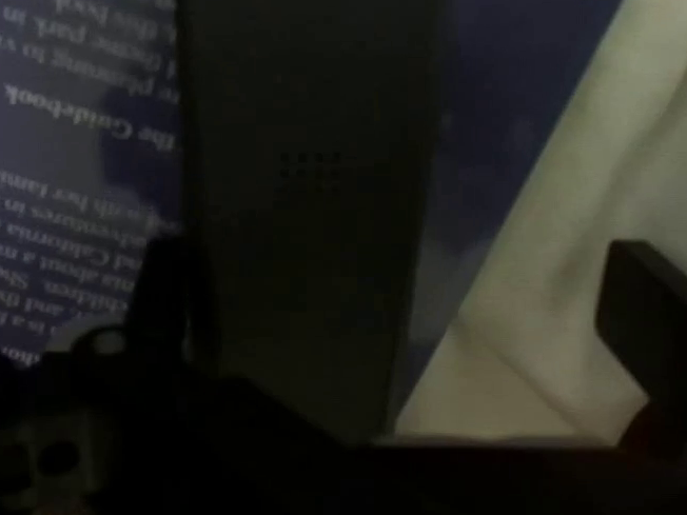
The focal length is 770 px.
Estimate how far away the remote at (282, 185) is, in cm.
14.3
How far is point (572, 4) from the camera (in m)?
0.133
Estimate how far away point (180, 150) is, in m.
0.151
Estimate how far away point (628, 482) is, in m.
0.089
